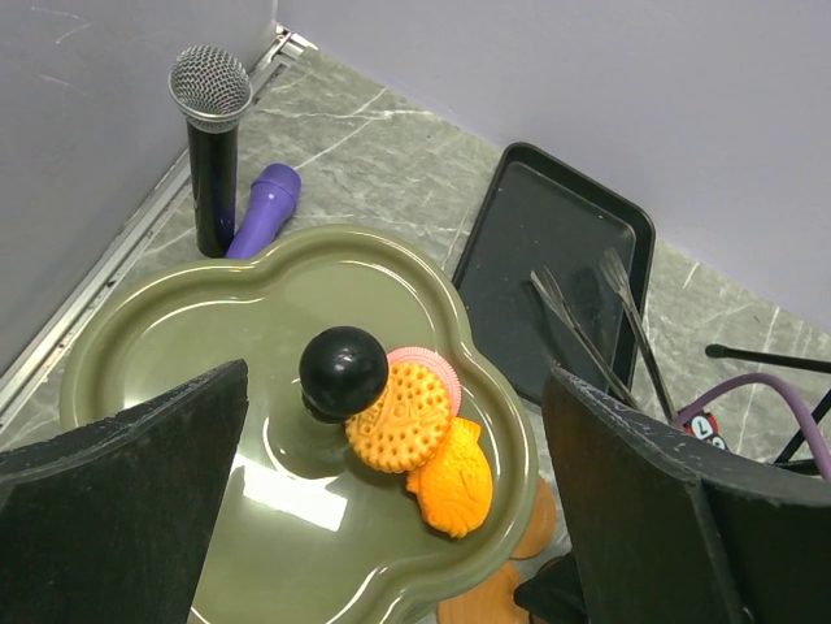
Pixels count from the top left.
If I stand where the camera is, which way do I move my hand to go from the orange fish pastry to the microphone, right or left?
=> Left.
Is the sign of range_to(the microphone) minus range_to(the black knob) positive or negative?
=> Positive.
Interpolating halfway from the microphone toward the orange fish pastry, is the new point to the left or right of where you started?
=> Right.
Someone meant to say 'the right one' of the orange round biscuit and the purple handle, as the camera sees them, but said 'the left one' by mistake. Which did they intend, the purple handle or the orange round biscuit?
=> The orange round biscuit.
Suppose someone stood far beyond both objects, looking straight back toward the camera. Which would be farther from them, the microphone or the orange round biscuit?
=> The orange round biscuit.
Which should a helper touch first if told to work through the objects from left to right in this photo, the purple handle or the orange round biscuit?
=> The purple handle.
